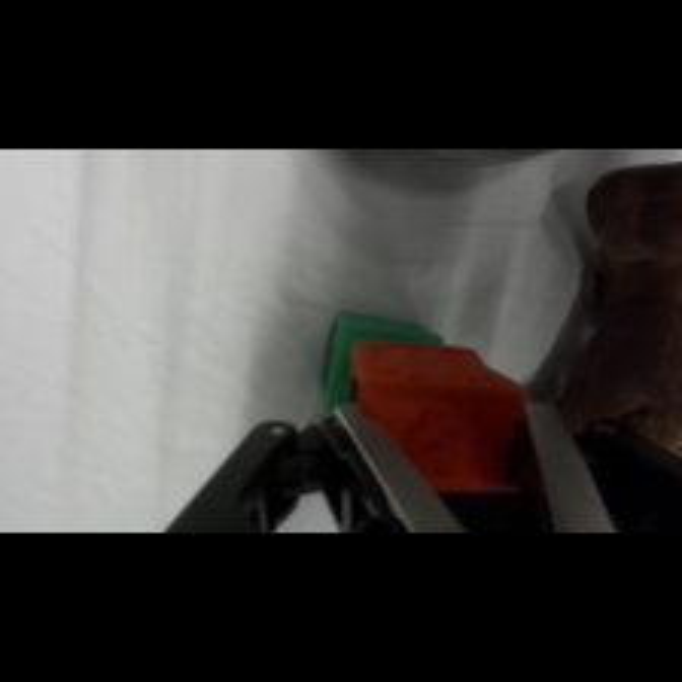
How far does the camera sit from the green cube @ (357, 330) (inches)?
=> 7.8
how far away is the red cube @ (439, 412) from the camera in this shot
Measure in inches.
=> 4.4
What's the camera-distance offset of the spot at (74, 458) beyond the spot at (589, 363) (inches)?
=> 1.4
